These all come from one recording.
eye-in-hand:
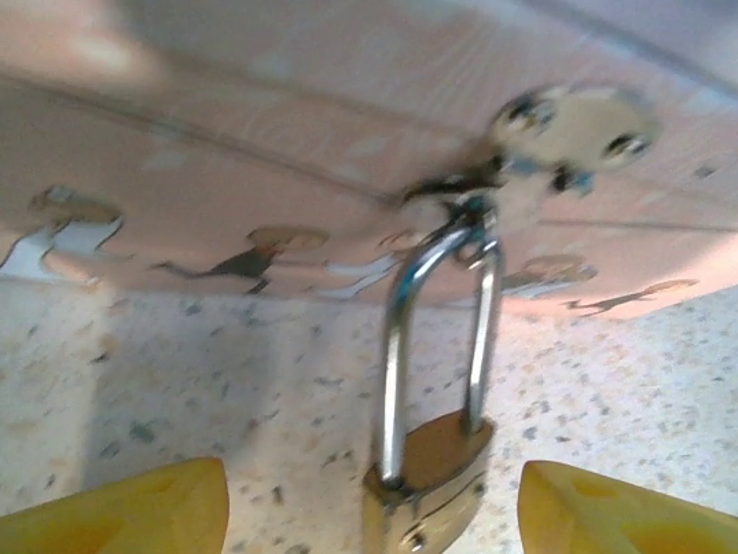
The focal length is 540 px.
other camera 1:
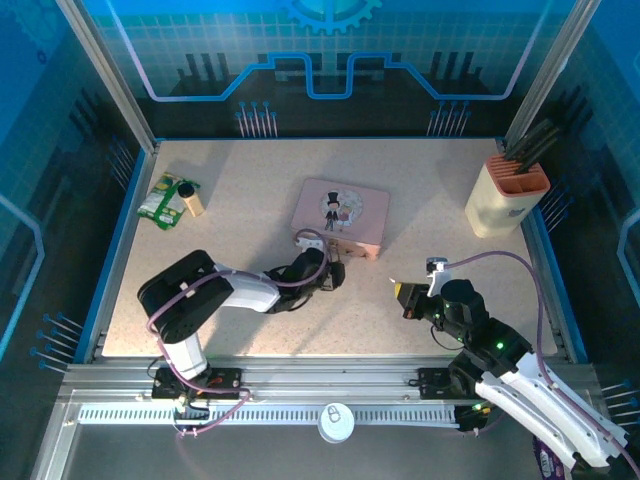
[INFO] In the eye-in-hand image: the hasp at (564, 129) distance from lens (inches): 2.6
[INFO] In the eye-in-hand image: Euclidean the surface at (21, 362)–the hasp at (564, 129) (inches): 3.8
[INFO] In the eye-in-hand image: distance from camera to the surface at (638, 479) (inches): 6.2
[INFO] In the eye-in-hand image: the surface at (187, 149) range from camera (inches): 2.5
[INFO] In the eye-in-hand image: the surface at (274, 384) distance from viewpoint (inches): 4.5
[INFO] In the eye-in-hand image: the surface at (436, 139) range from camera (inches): 2.6
